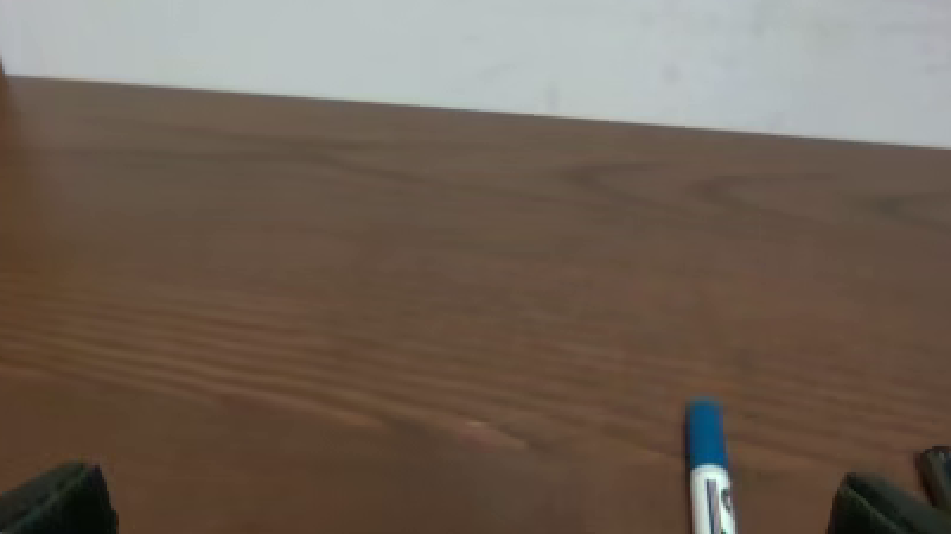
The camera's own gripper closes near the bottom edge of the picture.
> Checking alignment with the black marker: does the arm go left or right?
right
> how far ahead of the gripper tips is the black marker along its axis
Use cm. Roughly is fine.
16 cm
